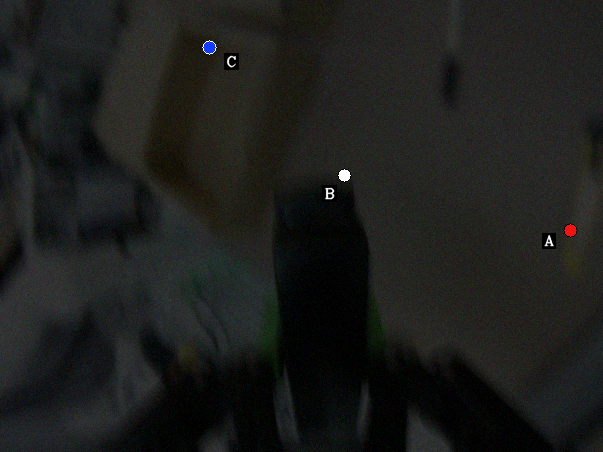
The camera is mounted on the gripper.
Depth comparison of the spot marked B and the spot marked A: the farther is the spot marked B.
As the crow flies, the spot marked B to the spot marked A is 252mm.
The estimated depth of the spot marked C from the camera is 442mm.
